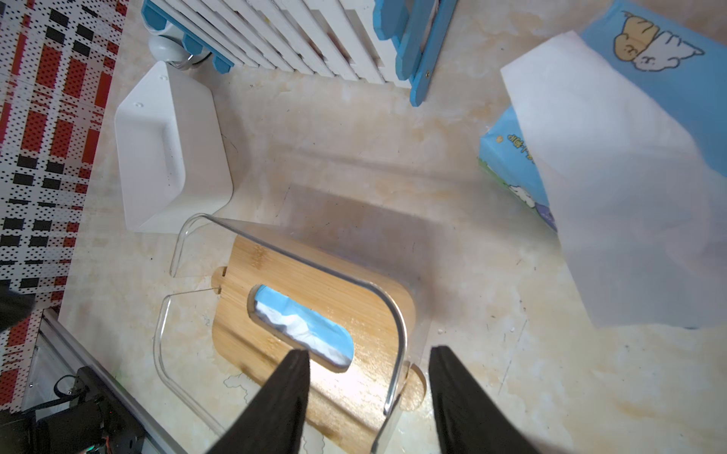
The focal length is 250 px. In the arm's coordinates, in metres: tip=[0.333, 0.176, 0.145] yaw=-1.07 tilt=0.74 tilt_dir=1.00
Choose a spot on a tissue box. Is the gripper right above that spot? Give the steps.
Tissue box: pixel (665, 57)
Where the gripper would land: (403, 337)
Offset right in the image: about 0.133 m
Offset up in the image: about 0.135 m
Image right, in the arm's axes = (cos(yaw), sin(yaw)) = (cos(-1.07), sin(-1.07)) = (0.480, -0.877)
Image up, in the arm's axes = (-sin(yaw), cos(yaw)) = (0.877, 0.480)
Move = offset right * image right + offset up * image up = 0.133 * (0.480, -0.877) + 0.135 * (0.877, 0.480) = (0.182, -0.052) m
New position = tip + move = (0.333, 0.176) + (0.182, -0.052) = (0.515, 0.124) m
Length of the move = sqrt(0.182^2 + (-0.052)^2) = 0.189 m
Lined up (within 0.02 m)? 0.189 >= 0.02, so no
